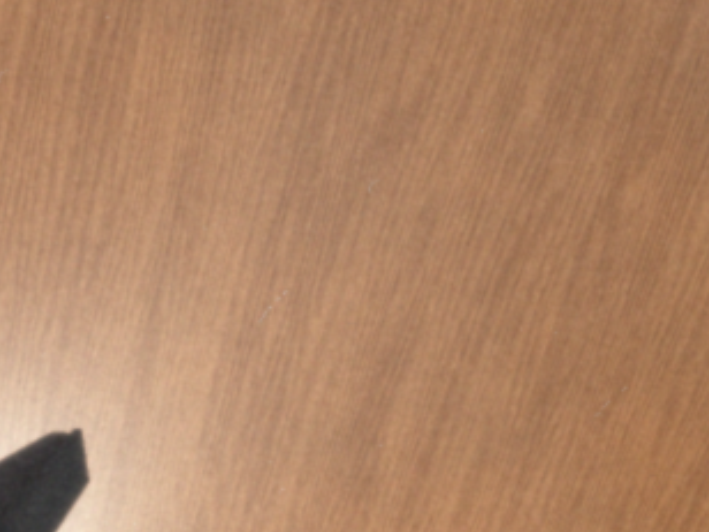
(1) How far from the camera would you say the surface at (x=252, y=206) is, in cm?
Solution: 39.7 cm
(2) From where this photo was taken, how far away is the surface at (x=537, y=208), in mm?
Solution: 380 mm
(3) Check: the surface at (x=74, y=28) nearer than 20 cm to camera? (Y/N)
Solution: N
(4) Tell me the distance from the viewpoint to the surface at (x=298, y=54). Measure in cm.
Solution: 36.9 cm
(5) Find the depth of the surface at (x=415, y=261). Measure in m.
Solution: 0.396 m
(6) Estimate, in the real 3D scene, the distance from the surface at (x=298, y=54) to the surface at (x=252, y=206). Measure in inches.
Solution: 2.7 in
